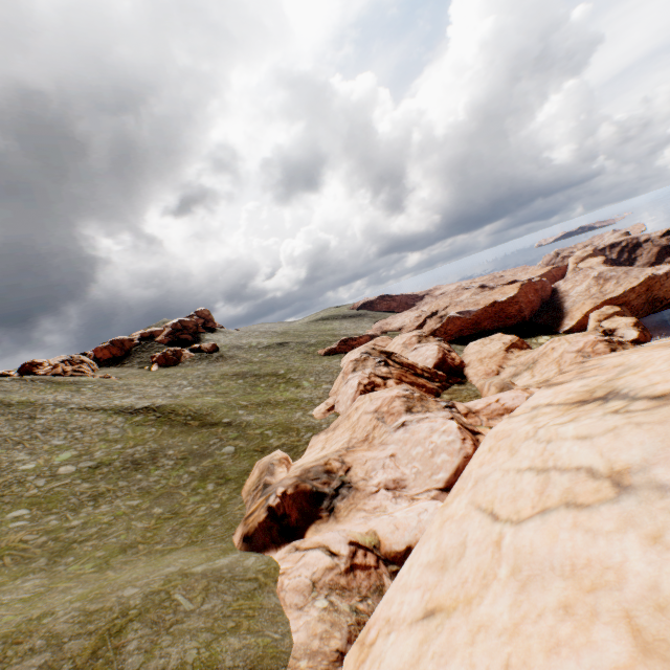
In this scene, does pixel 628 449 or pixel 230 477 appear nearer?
pixel 628 449

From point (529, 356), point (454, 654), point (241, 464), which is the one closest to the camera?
point (454, 654)

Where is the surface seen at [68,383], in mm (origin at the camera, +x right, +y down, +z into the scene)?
(-39269, 7175, 49375)

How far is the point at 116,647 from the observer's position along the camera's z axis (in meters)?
11.6

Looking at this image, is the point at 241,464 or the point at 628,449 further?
the point at 241,464

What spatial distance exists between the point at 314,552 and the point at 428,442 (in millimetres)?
10176

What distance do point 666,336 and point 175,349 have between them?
289 feet

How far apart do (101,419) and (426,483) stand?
120ft

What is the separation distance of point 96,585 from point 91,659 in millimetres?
4799

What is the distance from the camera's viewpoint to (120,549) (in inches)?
779

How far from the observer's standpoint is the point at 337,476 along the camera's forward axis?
23891mm

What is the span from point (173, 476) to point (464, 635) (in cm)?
3122

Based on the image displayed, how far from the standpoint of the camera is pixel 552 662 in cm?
216

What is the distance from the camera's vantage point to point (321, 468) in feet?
79.5

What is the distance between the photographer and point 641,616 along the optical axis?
201 centimetres

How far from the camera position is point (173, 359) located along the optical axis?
67938mm

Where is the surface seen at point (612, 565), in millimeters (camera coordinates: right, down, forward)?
(1979, 1643, 2385)

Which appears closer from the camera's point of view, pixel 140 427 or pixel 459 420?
pixel 459 420

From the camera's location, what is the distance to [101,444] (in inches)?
1305

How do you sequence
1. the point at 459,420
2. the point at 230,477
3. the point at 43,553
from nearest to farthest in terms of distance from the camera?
the point at 43,553, the point at 459,420, the point at 230,477

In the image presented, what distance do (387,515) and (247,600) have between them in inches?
325

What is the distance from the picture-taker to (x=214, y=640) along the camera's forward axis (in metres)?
12.4

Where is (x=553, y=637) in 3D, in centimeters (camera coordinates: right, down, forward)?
(149, 206, 229)
